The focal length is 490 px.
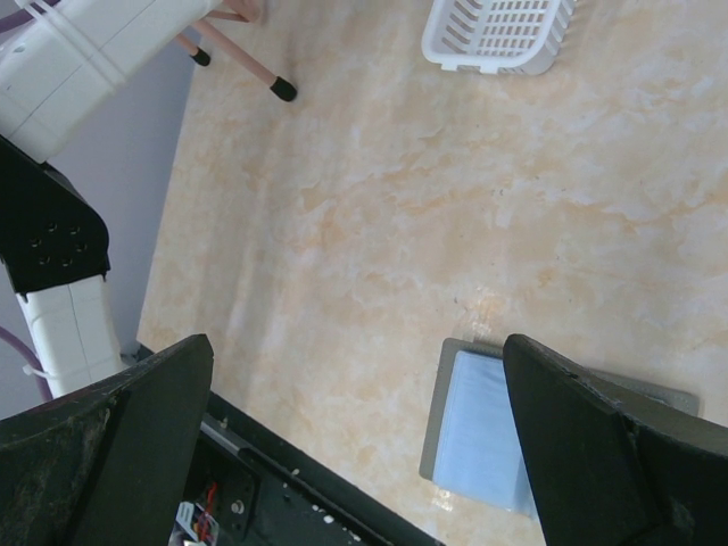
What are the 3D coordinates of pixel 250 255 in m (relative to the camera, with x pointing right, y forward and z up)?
(-0.129, 0.566, 0.020)

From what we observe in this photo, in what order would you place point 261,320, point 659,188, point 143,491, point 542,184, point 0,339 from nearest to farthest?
point 143,491 < point 659,188 < point 542,184 < point 261,320 < point 0,339

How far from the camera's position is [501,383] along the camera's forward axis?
326 mm

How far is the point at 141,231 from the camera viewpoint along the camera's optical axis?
759 millimetres

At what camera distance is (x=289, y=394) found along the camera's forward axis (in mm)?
492

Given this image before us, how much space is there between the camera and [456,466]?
33.3 cm

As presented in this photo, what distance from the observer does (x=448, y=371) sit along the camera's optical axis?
13.69 inches

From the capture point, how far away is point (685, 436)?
0.074 meters

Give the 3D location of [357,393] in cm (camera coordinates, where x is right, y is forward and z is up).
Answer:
(-0.5, 43.4, -10.6)

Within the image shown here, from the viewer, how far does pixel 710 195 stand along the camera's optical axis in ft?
0.913

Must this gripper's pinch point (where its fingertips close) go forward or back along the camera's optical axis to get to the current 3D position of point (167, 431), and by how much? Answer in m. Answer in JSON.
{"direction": "back", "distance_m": 0.034}

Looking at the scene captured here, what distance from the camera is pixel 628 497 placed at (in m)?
0.078

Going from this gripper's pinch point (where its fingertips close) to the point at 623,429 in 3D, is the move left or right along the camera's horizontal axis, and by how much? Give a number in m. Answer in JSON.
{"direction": "right", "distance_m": 0.045}

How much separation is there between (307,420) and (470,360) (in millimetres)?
199

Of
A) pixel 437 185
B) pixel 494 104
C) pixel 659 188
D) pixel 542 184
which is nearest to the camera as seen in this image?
pixel 659 188

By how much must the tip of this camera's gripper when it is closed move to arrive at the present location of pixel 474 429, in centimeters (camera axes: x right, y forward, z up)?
(7.7, 18.1, -8.4)

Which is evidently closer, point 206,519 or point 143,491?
point 143,491

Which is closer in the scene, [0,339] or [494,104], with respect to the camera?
[494,104]

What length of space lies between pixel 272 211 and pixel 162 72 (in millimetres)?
354

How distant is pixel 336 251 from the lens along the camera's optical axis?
1.557ft

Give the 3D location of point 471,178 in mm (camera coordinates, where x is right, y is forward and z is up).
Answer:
(84, 386, 74)

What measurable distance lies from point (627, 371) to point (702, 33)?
0.687ft

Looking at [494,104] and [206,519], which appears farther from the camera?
[206,519]

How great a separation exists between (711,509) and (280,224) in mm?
503

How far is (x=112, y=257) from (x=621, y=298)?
0.691m

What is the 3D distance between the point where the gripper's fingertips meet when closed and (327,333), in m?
0.323

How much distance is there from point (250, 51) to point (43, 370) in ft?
1.451
